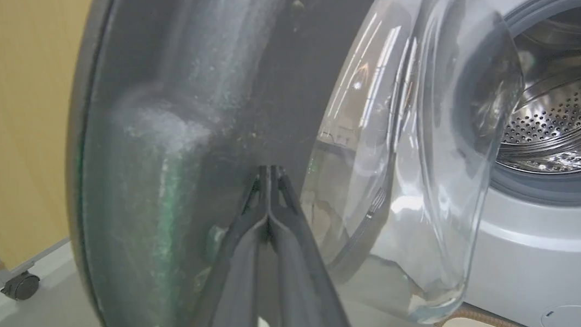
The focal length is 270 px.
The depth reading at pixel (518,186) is 47.1 cm.
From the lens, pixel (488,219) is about 51.5 cm away.
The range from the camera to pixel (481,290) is 57.5 cm.
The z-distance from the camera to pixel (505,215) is 49.9 cm.
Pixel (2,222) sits 55.1 cm from the camera.
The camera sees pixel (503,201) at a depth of 49.1 cm.
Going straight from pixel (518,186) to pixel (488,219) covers 8.2 cm.
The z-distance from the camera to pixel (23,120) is 51.6 cm.
